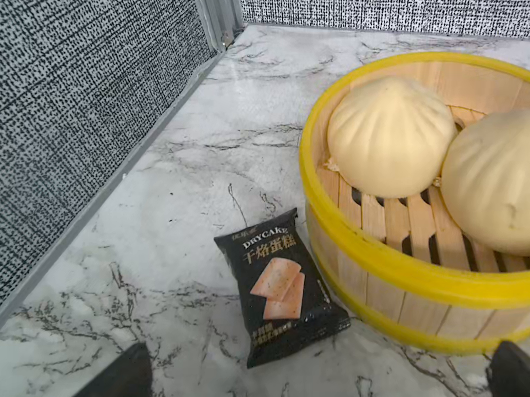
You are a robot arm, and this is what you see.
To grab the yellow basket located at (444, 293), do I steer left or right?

Right.

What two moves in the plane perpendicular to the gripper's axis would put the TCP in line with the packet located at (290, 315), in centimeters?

1.1 centimeters left / 5.3 centimeters down.

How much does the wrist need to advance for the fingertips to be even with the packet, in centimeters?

6.2 centimeters.

